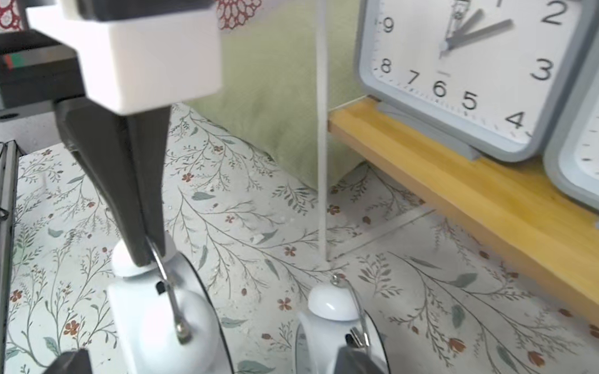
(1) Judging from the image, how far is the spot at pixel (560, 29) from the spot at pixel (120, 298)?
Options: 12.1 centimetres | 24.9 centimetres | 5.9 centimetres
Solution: 24.9 centimetres
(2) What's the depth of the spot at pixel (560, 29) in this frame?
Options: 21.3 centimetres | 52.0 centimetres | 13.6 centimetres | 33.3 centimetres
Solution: 21.3 centimetres
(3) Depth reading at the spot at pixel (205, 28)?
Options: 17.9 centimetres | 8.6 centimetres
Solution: 8.6 centimetres
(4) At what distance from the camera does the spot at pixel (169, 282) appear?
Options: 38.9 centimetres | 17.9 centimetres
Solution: 17.9 centimetres
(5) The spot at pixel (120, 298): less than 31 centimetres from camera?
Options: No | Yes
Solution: Yes
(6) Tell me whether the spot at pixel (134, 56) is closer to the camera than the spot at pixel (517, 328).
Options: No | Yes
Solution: Yes
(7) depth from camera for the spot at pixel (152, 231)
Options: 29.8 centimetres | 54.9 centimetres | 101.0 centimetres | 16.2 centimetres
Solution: 16.2 centimetres
